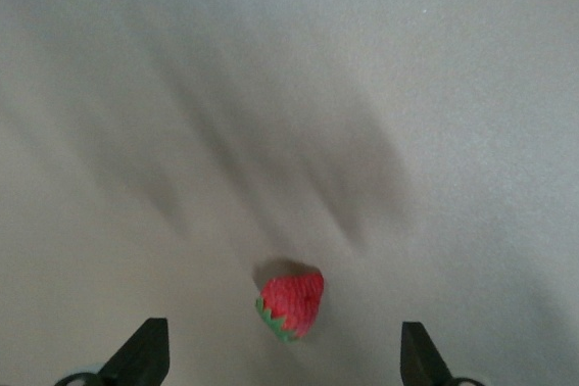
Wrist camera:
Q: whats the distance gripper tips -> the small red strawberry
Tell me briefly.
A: Looks like 0.032 m.
